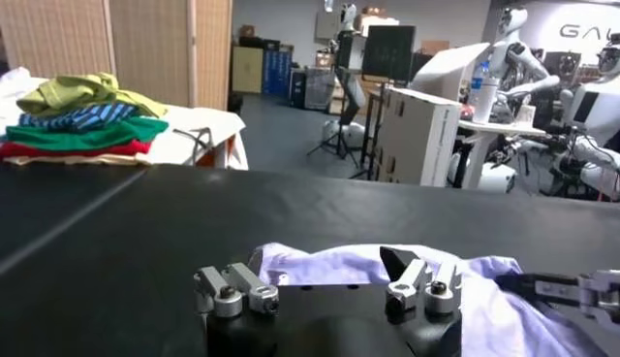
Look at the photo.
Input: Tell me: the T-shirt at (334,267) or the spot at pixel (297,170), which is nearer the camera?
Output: The T-shirt at (334,267), by the look of it.
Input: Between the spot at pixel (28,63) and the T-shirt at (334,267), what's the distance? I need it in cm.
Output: Just about 224.4 centimeters.
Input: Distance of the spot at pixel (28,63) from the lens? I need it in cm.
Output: 172.3 centimeters.
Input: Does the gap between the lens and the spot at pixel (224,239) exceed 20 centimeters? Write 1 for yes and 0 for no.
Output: 1
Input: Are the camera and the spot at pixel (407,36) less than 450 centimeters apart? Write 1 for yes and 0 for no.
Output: 1
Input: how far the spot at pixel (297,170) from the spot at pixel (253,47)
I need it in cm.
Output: Roughly 538.3 centimeters in a straight line.
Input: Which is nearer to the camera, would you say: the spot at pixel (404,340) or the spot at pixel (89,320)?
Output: The nearer one is the spot at pixel (404,340).
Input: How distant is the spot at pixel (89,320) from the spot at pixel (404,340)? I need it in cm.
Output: Around 25.1 centimeters.
